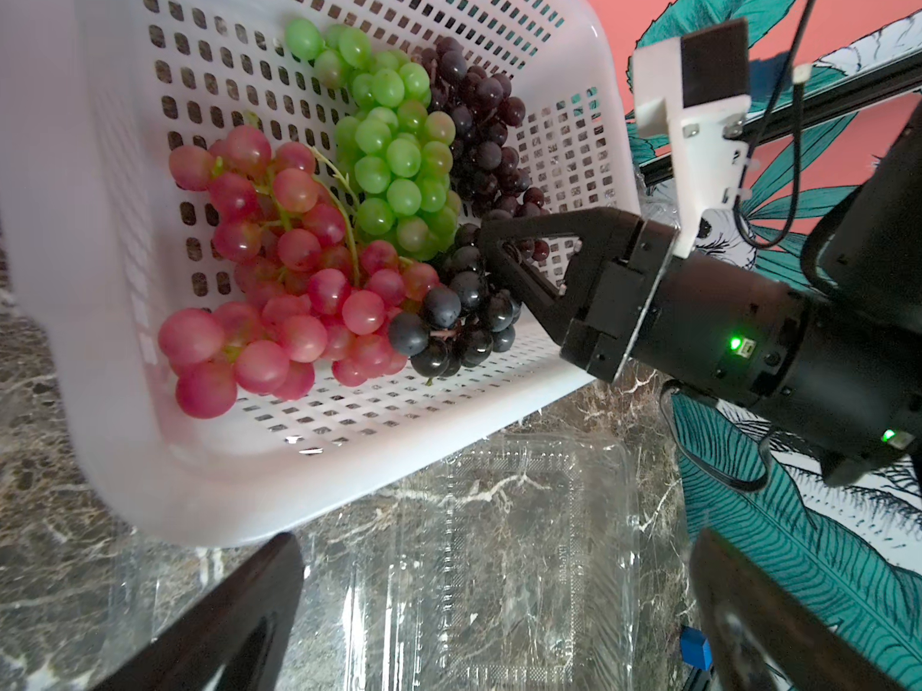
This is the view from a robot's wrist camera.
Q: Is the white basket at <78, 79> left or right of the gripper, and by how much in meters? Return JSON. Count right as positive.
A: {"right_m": -0.095}
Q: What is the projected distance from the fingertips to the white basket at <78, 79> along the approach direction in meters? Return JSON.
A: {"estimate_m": 0.043}
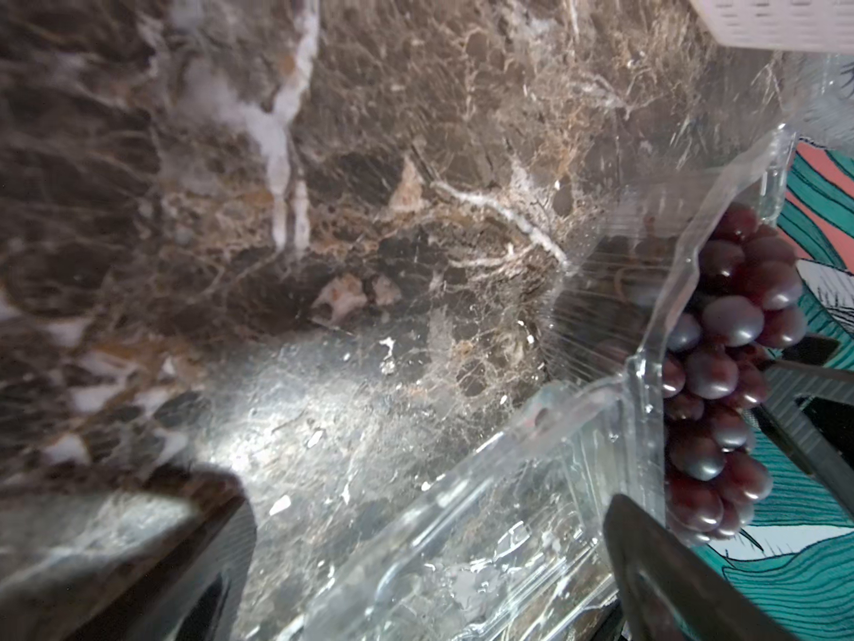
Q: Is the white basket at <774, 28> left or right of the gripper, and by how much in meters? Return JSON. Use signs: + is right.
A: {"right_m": 0.169}
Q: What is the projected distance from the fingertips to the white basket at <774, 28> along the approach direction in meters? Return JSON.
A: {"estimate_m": 0.150}
